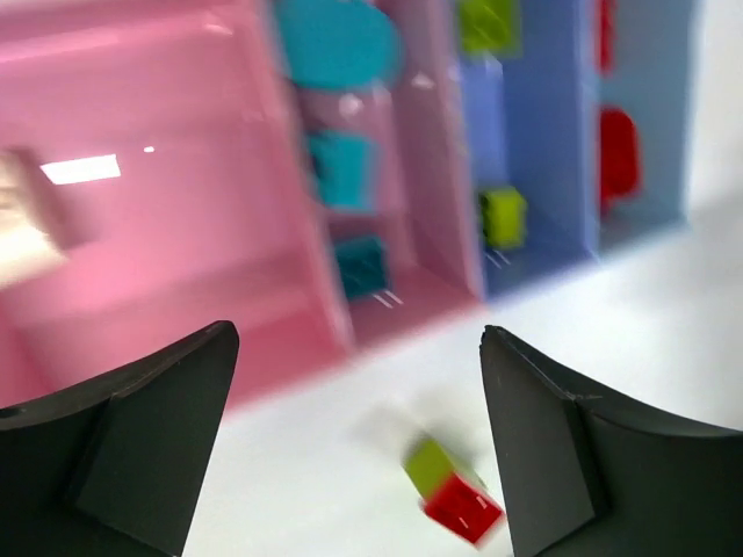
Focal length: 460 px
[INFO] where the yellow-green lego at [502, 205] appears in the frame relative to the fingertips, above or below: above
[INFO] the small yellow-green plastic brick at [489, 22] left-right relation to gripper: right
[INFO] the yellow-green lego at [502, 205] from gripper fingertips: 15.8 cm
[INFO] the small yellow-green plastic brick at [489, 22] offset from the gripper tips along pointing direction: 17.8 cm
